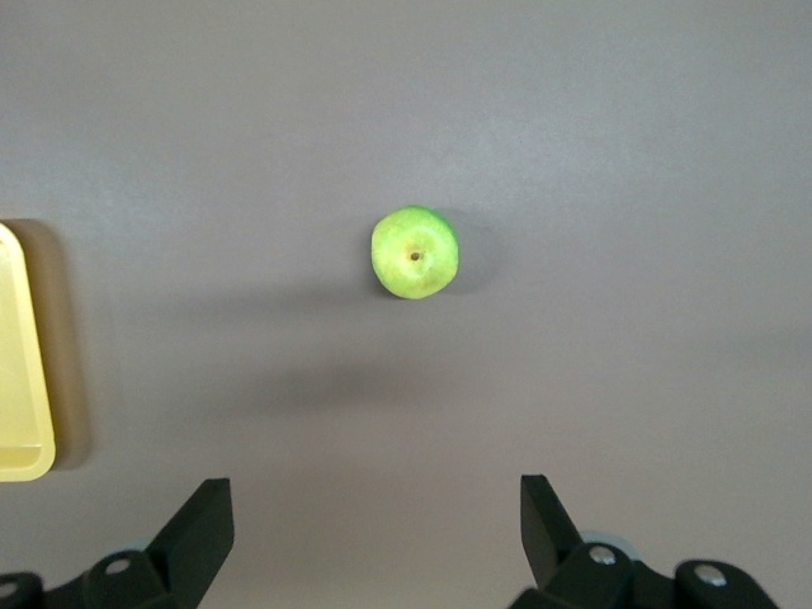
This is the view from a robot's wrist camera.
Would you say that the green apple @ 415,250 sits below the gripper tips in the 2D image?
No
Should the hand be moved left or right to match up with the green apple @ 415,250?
Right
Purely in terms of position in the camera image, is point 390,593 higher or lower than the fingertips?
Lower
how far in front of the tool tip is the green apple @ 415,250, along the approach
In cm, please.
About 24.7 cm
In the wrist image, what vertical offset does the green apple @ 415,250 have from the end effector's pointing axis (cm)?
7.7 cm up
